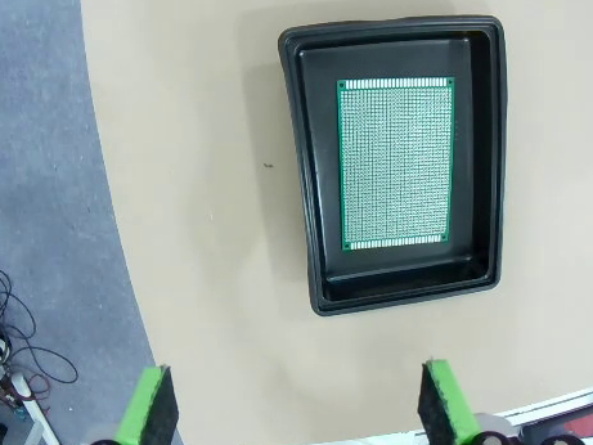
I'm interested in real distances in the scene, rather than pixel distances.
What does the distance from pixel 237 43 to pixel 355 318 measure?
0.728 feet

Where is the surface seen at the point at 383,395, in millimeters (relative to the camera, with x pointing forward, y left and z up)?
(393, -79, -155)

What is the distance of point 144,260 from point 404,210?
19.2 centimetres

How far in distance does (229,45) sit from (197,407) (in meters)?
0.303

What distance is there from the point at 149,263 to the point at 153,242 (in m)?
0.018

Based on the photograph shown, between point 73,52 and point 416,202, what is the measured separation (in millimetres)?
1084

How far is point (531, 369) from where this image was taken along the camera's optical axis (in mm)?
396

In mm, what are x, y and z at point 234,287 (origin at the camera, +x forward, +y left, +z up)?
(341, 46, -48)

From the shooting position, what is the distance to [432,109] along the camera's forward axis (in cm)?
29.5

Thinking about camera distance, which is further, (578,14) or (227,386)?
(227,386)

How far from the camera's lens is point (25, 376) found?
146.2 cm

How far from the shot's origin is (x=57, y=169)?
46.51 inches

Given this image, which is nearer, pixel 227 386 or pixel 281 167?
pixel 281 167

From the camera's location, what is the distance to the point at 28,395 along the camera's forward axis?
1.477 meters

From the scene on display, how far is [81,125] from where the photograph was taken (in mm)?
1140

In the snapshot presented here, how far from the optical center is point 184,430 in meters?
0.400

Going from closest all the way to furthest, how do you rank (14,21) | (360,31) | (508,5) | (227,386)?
1. (360,31)
2. (508,5)
3. (227,386)
4. (14,21)

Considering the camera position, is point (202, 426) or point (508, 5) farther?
point (202, 426)

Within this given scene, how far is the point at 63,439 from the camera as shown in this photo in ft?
5.243

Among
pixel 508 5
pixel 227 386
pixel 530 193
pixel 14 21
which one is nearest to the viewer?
pixel 508 5

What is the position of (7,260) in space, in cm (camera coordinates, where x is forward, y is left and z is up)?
(128.1, 92.5, -11.7)

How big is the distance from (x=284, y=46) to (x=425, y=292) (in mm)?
192

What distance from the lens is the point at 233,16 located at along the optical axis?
268mm
